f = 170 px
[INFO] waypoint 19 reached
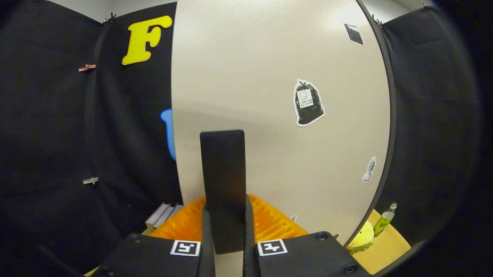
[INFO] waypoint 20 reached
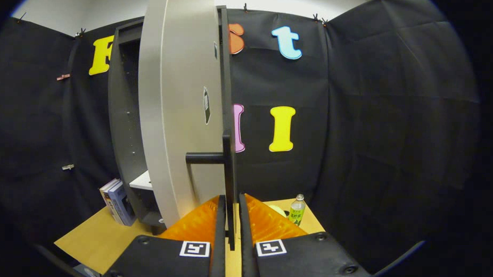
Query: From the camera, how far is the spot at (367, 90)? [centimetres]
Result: 79.8
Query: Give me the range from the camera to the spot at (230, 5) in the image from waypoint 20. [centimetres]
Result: 90.4
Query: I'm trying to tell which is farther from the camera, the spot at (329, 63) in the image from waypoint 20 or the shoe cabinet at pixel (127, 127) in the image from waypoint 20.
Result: spot at (329, 63) in the image from waypoint 20
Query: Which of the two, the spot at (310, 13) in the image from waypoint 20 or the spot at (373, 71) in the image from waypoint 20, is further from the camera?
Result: spot at (310, 13) in the image from waypoint 20
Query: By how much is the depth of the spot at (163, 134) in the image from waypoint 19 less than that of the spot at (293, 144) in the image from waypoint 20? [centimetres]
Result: 34.4
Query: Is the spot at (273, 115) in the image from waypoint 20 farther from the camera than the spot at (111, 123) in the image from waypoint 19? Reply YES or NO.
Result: YES
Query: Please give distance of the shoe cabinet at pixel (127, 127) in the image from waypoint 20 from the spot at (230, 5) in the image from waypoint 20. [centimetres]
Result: 117.6
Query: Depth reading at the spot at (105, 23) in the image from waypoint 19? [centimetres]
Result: 63.5
